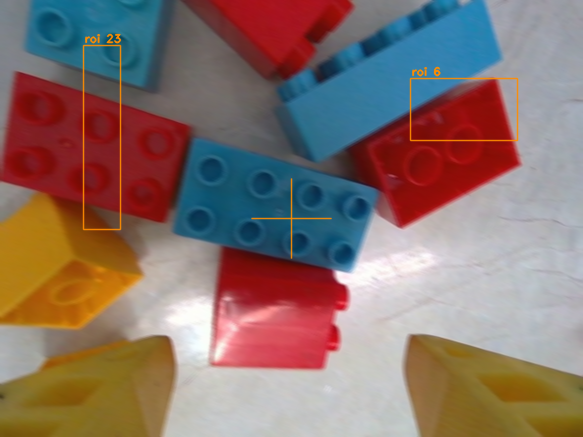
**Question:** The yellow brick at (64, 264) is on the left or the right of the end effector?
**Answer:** left

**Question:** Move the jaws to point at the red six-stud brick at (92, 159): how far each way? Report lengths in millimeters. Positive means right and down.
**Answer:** [-58, -42]

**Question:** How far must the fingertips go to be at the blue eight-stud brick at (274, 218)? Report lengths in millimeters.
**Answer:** 43

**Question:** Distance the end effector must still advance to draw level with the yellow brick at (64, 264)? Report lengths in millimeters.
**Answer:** 16

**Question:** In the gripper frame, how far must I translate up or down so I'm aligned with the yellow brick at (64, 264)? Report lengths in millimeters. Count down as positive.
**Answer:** -18

